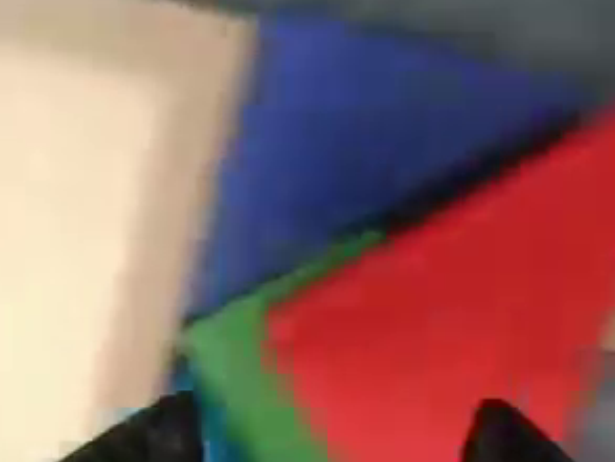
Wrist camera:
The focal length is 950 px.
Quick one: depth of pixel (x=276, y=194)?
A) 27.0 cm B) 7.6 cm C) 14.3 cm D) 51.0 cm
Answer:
C
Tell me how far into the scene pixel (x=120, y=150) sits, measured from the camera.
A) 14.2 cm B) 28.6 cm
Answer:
A
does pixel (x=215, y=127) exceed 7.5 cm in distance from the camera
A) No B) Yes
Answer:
B
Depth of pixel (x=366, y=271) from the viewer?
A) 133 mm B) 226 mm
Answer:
A
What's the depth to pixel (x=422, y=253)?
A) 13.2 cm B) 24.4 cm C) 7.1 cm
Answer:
A
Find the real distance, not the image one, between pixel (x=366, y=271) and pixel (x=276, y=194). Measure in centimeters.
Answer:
2.0 cm.
